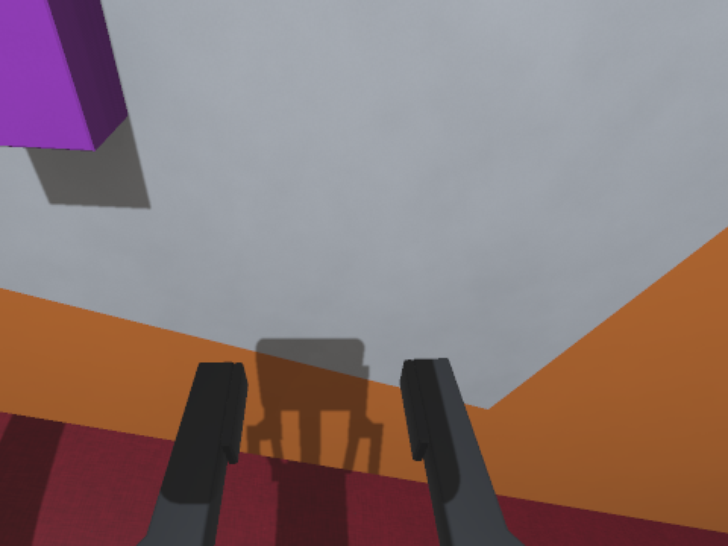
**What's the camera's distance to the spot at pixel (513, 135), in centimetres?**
17.5 centimetres

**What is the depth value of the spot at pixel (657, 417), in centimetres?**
34.7 centimetres

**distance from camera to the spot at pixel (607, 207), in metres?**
0.205 metres

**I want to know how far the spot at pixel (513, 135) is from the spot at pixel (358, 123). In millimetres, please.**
64 millimetres

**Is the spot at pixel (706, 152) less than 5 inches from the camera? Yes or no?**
no

